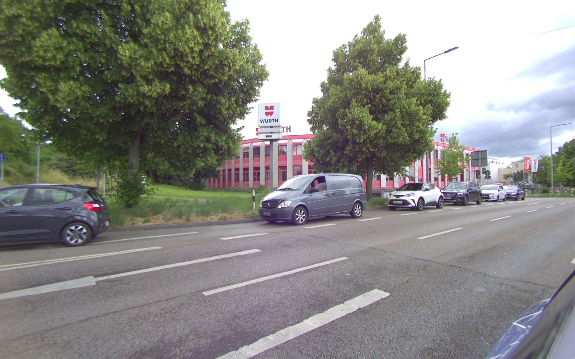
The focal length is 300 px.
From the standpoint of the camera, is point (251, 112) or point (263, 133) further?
point (263, 133)

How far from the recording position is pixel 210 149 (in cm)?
1191

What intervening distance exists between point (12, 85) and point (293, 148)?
31.5m

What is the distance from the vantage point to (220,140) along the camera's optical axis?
1196 cm

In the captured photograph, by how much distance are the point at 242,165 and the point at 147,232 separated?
35.5 meters

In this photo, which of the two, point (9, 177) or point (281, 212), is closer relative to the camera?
point (281, 212)

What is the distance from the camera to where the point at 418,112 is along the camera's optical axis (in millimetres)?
16687

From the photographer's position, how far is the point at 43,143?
10642 mm

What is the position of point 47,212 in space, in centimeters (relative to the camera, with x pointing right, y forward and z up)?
(-548, 689, -80)

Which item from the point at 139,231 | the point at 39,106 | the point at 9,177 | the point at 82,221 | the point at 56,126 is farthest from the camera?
the point at 9,177

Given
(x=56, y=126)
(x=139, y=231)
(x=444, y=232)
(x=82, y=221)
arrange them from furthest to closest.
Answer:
(x=56, y=126), (x=139, y=231), (x=444, y=232), (x=82, y=221)

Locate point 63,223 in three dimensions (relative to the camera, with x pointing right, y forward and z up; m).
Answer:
(-5.14, 6.93, -1.05)

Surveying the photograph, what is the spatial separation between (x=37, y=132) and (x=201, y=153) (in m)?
5.71

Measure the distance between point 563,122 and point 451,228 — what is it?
2195 inches

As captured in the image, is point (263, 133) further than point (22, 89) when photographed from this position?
Yes

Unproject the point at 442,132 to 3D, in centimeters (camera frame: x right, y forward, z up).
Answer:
(2596, 4855, 684)

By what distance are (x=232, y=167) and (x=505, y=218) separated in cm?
3861

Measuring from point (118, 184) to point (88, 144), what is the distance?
2.31m

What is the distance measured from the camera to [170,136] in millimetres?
11533

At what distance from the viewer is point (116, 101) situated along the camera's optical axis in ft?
33.9

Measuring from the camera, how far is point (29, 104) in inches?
393

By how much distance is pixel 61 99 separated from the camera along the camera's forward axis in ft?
28.0

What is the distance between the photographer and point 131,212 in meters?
10.8
